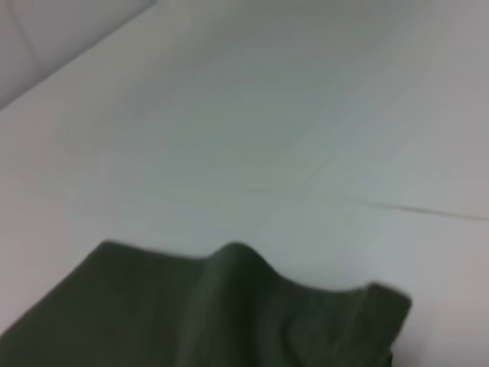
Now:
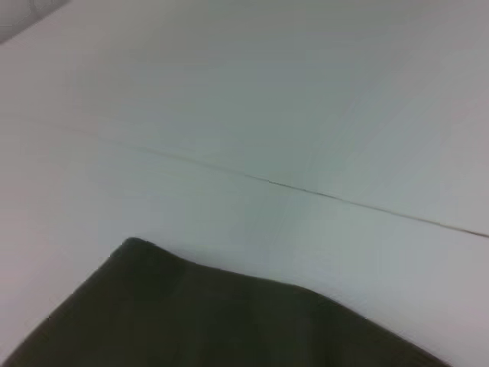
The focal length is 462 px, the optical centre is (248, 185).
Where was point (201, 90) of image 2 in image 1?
[177, 125]
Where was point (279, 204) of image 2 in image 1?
[239, 208]
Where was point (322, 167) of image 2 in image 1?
[277, 174]
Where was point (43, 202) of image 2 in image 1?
[37, 232]
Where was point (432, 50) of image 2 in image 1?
[378, 68]
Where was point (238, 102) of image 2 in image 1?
[208, 130]
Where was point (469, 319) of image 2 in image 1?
[394, 280]
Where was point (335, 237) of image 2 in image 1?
[285, 229]
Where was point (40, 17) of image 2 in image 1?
[41, 83]
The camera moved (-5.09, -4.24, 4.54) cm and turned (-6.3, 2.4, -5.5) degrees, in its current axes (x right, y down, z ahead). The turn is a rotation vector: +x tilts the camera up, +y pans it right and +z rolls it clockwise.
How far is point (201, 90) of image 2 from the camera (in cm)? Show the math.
Match in image 1: (177, 125)
Lens distortion: small
Without the rotation = (177, 125) rotated by (6.3, -2.4, 5.5) degrees = (164, 64)
Shift in x = 164 - 201 = -37 px
Pixels from centre = 164 - 248 = -84 px
Depth = (focal length × move right - pixels from centre × move ahead) / shift = (462 × (-5.09) - (-84) × 4.54) / (-37) = (-2351.58 - (-381.36)) / (-37) = -1970.22 / (-37) = 53.2 cm
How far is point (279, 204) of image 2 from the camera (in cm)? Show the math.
Match in image 1: (239, 208)
Lens distortion: small
Without the rotation = (239, 208) rotated by (6.3, -2.4, 5.5) degrees = (220, 155)
Shift in x = 220 - 279 = -59 px
Pixels from centre = 220 - 248 = -28 px
Depth = (focal length × move right - pixels from centre × move ahead) / shift = (462 × (-5.09) - (-28) × 4.54) / (-59) = (-2351.58 - (-127.12)) / (-59) = -2224.46 / (-59) = 37.7 cm
